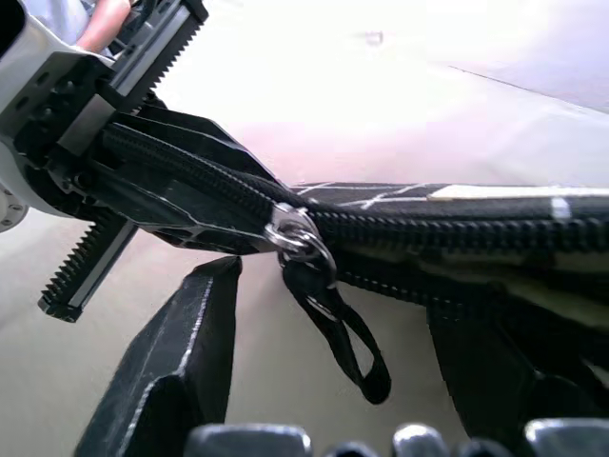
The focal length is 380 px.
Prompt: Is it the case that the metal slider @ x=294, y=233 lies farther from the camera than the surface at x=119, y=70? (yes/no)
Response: no

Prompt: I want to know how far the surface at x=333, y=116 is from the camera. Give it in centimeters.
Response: 25 centimeters.

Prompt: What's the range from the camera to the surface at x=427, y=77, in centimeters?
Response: It's roughly 24 centimeters from the lens.

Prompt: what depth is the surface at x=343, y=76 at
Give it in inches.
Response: That's 11 inches.

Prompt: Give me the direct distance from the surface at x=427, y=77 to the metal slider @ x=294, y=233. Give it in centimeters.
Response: Approximately 21 centimeters.

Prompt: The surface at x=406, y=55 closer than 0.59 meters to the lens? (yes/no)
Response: yes

